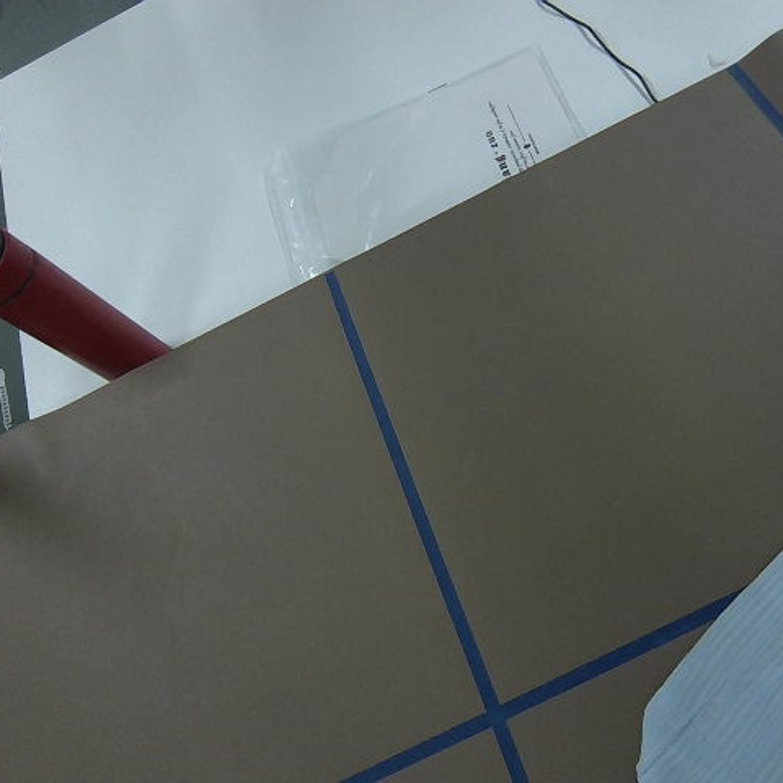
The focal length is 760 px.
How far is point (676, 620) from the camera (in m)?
0.502
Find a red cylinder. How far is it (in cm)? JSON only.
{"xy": [26, 289], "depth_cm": 59.4}
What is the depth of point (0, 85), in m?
1.082
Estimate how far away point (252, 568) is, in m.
0.585
